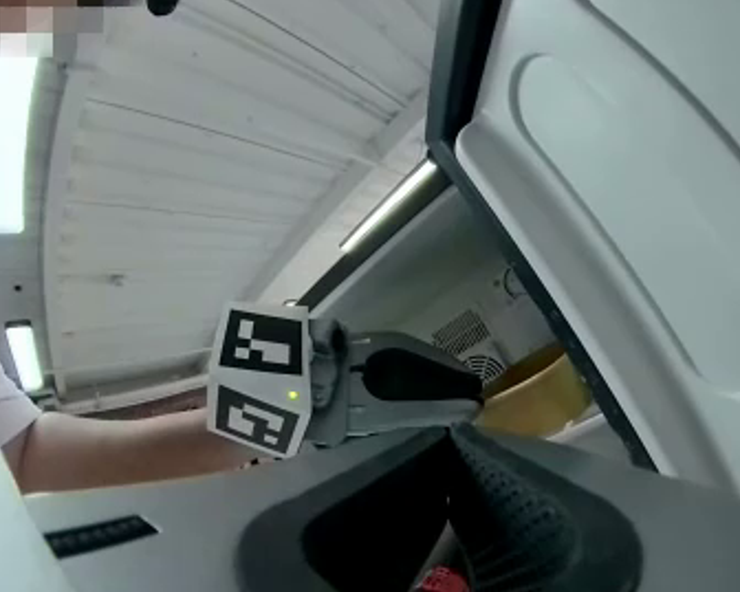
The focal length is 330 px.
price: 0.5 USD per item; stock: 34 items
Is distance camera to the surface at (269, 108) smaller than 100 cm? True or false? false
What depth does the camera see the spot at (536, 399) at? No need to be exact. 23 cm
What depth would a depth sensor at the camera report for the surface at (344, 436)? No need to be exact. 22 cm
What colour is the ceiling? The ceiling is white.
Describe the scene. A person's arm reaches in from the left towards a hand-held gripper with black-and-white square markers, which is at a yellowish object inside an open white appliance-like compartment. The dark fingers of another gripper are at the bottom of the view. A white ribbed ceiling with bright lights is overhead.
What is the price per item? The price is 0.5 USD per item.
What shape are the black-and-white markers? The black-and-white markers are square.
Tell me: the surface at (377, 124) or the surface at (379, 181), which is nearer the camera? the surface at (377, 124)
